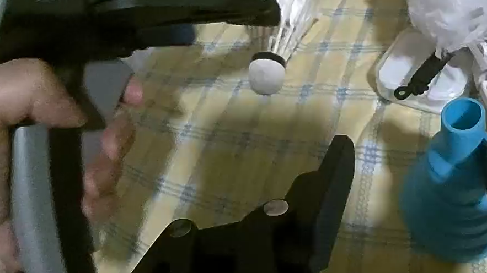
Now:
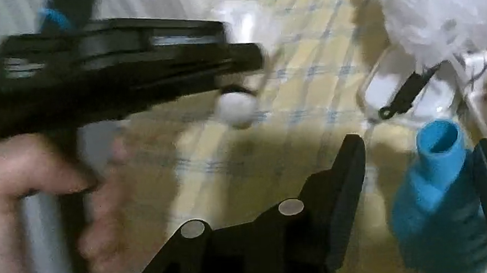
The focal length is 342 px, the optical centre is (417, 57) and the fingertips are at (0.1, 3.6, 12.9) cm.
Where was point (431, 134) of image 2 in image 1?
[454, 109]
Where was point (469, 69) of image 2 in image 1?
out of view
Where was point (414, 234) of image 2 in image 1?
[424, 214]
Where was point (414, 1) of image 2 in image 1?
out of view
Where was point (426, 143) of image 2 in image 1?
[449, 118]
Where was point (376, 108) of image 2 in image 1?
[390, 88]
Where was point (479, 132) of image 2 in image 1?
out of view
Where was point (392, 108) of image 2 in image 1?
[408, 89]
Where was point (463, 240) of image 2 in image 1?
[470, 223]
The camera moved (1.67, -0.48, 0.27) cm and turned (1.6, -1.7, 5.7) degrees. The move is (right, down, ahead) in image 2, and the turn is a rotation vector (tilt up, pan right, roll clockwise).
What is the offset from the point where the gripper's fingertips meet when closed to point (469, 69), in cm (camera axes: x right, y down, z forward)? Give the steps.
Same point in image 1: out of view, so can't triangulate
Depth by eye ~ 18.6 cm
Right of the camera = (x - centre x) * depth / focal length = (469 - 417) * 18.6 / 342 = 2.8 cm
Down from the camera = (y - centre y) * depth / focal length = (69 - 57) * 18.6 / 342 = 0.7 cm
From the fingertips = (right, down, depth) - fingertips = (2.8, 0.7, 18.6) - (0.1, 3.6, 12.9) = (2.7, -2.9, 5.7) cm
If I closed now, would that point be between the fingertips? no
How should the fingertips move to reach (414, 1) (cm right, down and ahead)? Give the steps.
Same point in image 1: out of view, so can't triangulate
Depth by eye ~ 18.4 cm
Right of the camera = (x - centre x) * depth / focal length = (414 - 417) * 18.4 / 342 = -0.2 cm
Down from the camera = (y - centre y) * depth / focal length = (1 - 57) * 18.4 / 342 = -3.0 cm
From the fingertips = (right, down, depth) - fingertips = (-0.2, -3.0, 18.4) - (0.1, 3.6, 12.9) = (-0.3, -6.6, 5.5) cm
If I closed now, would that point be between the fingertips? no
